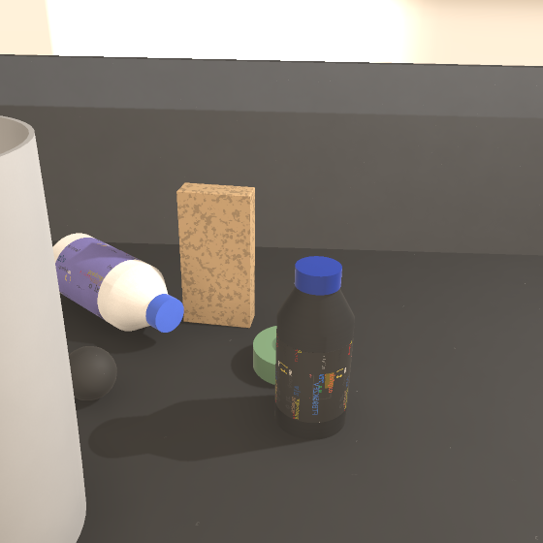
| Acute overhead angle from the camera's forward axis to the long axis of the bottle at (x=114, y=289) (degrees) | 48 |
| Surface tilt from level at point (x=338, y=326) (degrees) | 61 |
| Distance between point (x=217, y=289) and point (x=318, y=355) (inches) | 6.7 |
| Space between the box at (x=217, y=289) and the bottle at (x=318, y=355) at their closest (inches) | 4.0 |
